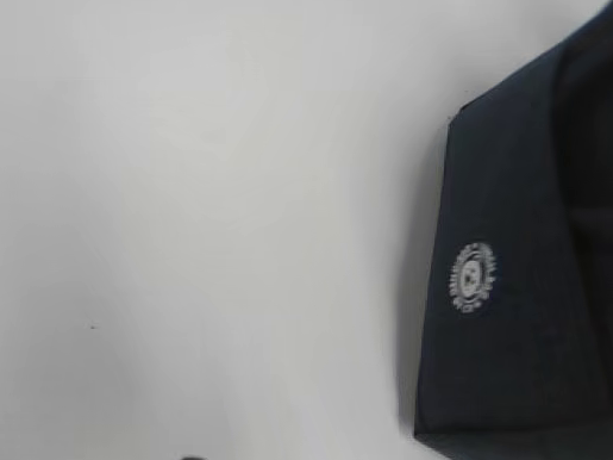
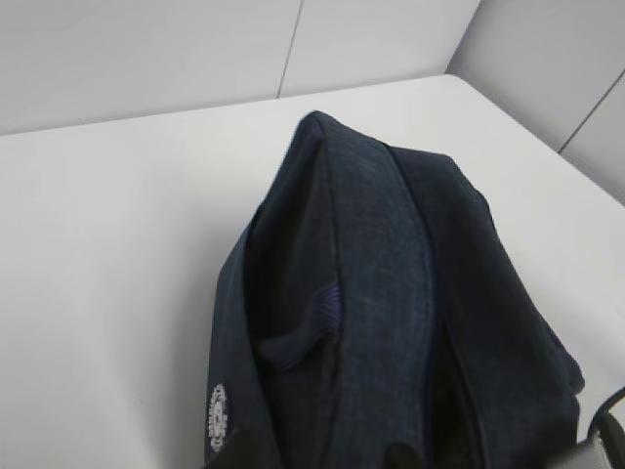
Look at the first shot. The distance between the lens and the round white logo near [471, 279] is 264 mm.
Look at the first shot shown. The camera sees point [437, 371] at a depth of 274 mm.
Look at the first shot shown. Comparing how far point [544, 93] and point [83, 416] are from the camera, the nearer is point [544, 93].
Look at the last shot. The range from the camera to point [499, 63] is 733 mm.
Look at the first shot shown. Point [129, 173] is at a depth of 357 mm.
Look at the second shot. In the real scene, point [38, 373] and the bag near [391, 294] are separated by 232 mm, point to point.
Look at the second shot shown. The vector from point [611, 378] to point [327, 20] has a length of 466 mm.
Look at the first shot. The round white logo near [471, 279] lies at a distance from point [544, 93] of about 85 mm.
